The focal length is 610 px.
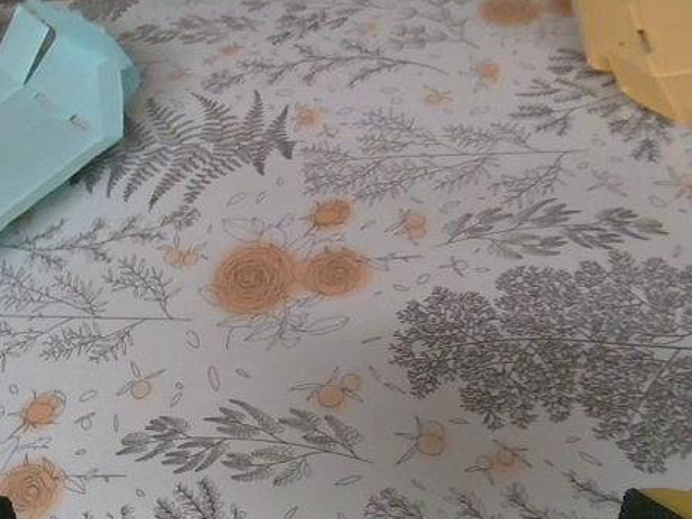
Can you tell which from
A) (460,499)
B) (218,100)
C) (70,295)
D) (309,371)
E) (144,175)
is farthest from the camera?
(218,100)

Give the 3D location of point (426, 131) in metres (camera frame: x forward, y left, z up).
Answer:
(0.365, -0.047, 0.075)

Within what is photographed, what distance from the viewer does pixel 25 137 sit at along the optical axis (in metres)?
0.394

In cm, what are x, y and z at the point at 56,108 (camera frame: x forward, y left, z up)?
(41.1, 19.8, 10.4)

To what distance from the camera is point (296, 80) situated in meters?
0.405

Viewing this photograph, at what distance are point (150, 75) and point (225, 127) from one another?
3.36 inches

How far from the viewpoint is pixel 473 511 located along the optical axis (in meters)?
0.236

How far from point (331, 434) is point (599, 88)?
265 millimetres

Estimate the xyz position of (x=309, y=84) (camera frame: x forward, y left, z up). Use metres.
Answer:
(0.401, 0.024, 0.113)

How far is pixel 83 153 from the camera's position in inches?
14.11

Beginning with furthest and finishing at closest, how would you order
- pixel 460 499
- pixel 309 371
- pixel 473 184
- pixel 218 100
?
pixel 218 100 > pixel 473 184 > pixel 309 371 > pixel 460 499

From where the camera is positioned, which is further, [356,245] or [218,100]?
[218,100]

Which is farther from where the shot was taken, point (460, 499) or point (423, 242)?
point (423, 242)

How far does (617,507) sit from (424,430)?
0.078 metres

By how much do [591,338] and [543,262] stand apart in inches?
1.79

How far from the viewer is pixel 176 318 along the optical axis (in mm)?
300

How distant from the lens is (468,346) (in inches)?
11.00

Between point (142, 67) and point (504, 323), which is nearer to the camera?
point (504, 323)

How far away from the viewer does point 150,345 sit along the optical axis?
29.3cm

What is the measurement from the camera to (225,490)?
0.248 meters

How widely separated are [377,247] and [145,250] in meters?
0.127

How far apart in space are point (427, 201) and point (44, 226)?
220 mm

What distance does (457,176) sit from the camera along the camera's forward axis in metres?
0.342
